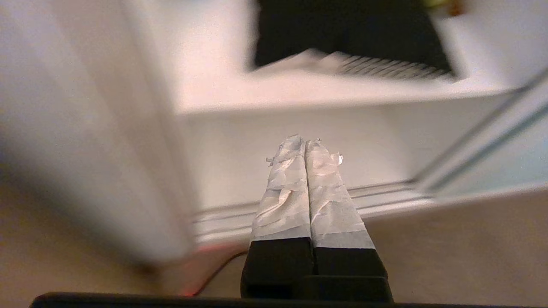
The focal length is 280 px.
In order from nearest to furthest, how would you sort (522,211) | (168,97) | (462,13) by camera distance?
(168,97), (462,13), (522,211)

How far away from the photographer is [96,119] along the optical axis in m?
0.287

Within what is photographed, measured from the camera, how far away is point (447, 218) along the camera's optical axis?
101.6cm

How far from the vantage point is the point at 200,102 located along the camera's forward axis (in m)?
0.483

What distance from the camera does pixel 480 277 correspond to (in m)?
0.908

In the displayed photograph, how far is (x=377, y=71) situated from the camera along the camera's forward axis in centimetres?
55.8

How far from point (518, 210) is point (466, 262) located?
375mm

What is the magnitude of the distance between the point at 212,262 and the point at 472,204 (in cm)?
97.6

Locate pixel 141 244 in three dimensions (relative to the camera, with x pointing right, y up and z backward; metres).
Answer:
(-0.241, -0.159, -0.505)

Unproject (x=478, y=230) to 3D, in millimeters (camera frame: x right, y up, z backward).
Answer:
(747, -267, -1011)

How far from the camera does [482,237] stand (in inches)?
39.23

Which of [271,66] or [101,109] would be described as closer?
[101,109]

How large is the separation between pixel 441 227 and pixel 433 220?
3.4 cm

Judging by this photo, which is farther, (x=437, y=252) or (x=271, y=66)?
(x=437, y=252)

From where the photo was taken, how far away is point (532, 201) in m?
1.119

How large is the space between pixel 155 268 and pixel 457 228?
1005 millimetres

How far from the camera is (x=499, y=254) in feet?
3.161

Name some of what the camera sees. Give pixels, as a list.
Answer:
- cushion [343,34]
